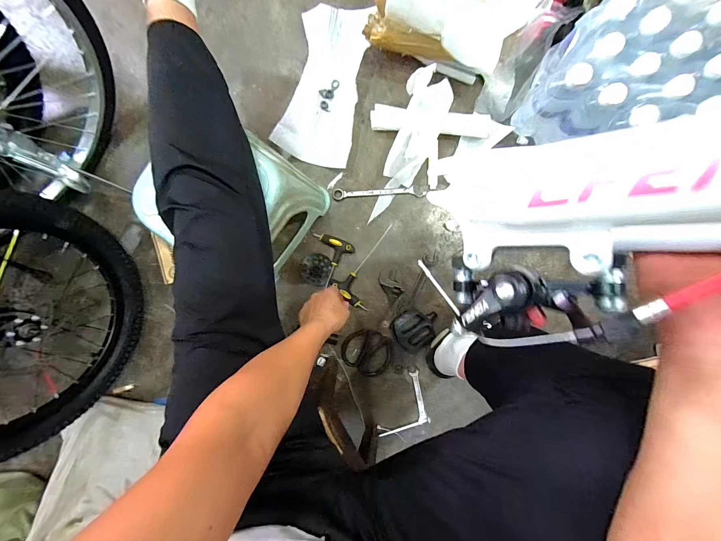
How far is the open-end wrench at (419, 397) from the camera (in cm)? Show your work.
Opposite edges: (412, 371), (424, 424)
Physical span across the view ≈ 12.9 cm
Span in the image = √((424 - 412)² + (424 - 371)²) = 54 px
Focal length ≈ 310 px
Depth = focal length · physical span / span in the image = 310 · 12.9 / 54 = 74.1 cm
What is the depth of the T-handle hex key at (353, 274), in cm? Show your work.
Opposite edges: (390, 224), (363, 310)
Physical span across the view ≈ 20.8 cm
Span in the image = √((390 - 363)² + (310 - 224)²) = 90 px
Depth = focal length · physical span / span in the image = 310 · 20.8 / 90 = 71.6 cm
